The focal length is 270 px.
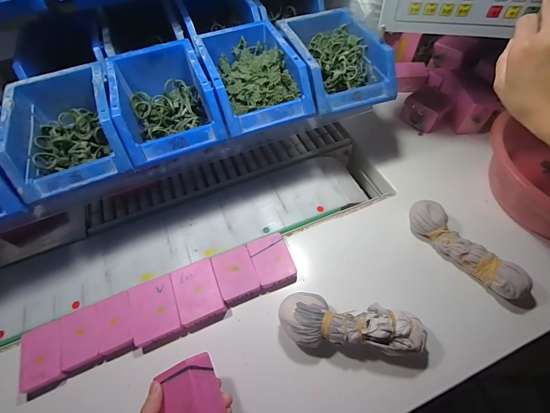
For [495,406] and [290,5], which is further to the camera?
[495,406]

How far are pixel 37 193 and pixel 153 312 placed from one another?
195 millimetres

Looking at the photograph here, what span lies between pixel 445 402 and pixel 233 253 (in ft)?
3.143

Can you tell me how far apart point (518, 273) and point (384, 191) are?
0.697 ft

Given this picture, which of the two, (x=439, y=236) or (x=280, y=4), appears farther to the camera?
(x=280, y=4)

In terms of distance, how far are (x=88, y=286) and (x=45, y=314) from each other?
6.1 centimetres

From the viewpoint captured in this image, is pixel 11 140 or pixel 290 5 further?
pixel 290 5

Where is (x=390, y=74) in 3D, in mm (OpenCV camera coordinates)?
(163, -185, 387)

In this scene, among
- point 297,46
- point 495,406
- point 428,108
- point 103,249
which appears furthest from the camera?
point 495,406

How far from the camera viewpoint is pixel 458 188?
0.468 m

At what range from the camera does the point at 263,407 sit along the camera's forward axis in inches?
12.40

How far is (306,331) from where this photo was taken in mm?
314

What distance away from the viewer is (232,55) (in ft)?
1.451

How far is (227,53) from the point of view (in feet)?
1.435

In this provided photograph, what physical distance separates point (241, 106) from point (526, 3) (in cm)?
34.4

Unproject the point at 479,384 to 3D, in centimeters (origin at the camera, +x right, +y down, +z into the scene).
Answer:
(62.3, 54.2, 83.7)

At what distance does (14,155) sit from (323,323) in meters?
0.397

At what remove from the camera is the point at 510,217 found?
0.426 meters

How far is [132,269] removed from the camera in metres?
0.410

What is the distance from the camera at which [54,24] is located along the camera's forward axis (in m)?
0.455

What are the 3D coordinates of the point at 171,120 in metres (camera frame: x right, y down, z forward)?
(-0.147, -0.122, 0.390)

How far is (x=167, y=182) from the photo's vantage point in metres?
0.501

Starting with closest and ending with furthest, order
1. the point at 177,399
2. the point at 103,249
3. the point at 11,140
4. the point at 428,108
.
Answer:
the point at 177,399 → the point at 11,140 → the point at 103,249 → the point at 428,108
